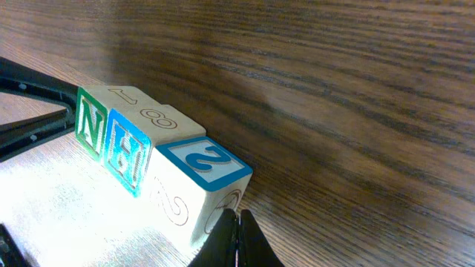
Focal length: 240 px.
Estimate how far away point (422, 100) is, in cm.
6.7
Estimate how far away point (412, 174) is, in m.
0.07
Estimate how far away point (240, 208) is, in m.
0.11
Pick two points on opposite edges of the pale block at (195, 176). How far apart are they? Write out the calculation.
Physical size ≈ 3.8 cm
Opposite edges: (157, 218), (223, 147)
Apparent size = √((223 − 157)² + (218 − 147)²) = 97 px
